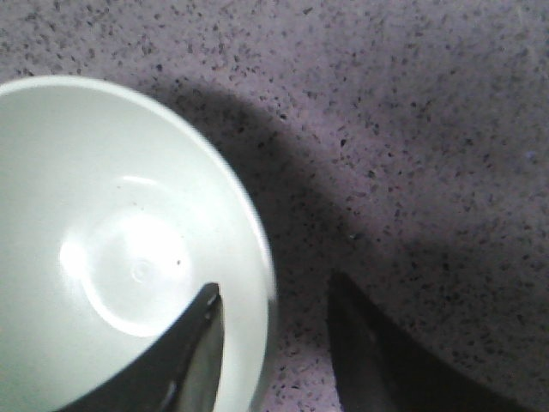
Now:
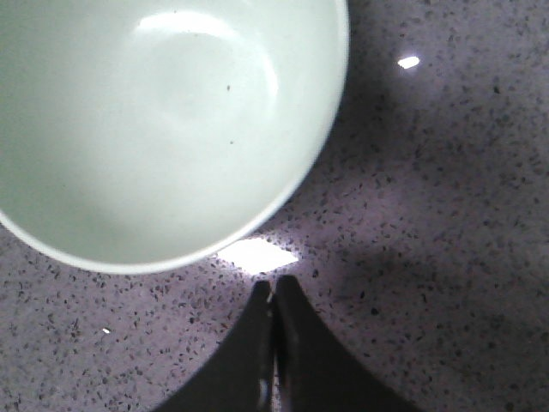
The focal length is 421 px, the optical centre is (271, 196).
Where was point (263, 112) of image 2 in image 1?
hidden
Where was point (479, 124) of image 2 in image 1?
[430, 304]
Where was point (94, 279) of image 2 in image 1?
out of view
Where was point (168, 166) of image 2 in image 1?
[119, 350]
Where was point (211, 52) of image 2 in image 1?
[157, 230]
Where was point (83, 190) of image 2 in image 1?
[31, 397]
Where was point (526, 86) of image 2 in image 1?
[475, 266]
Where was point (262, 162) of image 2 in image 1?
hidden
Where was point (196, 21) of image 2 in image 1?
[139, 199]
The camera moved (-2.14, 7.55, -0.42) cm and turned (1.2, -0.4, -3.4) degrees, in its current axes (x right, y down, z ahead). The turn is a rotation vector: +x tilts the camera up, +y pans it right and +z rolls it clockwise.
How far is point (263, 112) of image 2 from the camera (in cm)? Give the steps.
Match in image 1: hidden, so can't triangulate
Depth by eye ≈ 17.3 cm
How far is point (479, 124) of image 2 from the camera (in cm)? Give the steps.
Match in image 1: (430, 304)
Lens distortion: small
Without the rotation = (430, 304) rotated by (-1.2, 0.4, 3.4) degrees = (427, 323)
Disparity in y = 323 − 124 = 199 px
Pixels from centre = 323 − 196 = 127 px
Depth = (focal length × move down − pixels from centre × move ahead) ÷ disparity = (421 × 7.55 − 127 × (-0.42)) ÷ 199 = (3178.55 − (-53.34)) ÷ 199 = 3231.89 ÷ 199 = 16.2 cm
